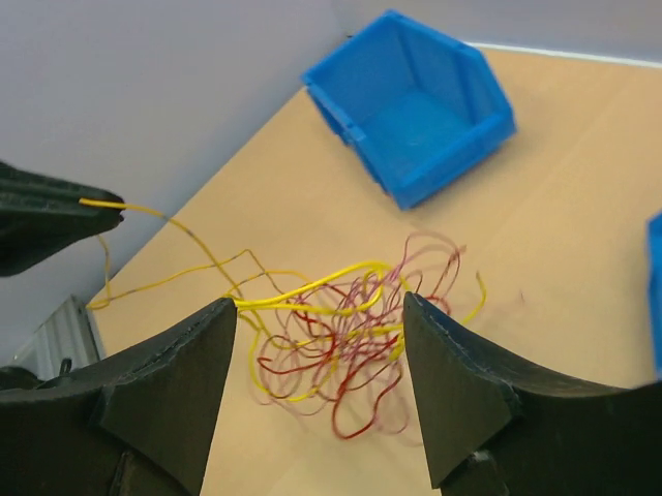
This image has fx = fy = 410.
### Give the depth of the spot at (17, 155) relative to the camera. Answer in inches. No need to be exact.
about 24 inches

### how far apart the spot at (17, 155) and the spot at (358, 17)
Answer in inches. No need to be exact.
about 24 inches

### Give me the range from the camera to the spot at (206, 451). Answer in inches. No need to be exact.
about 4 inches

### depth of the spot at (448, 198)
Answer in inches. No need to be exact.
about 18 inches

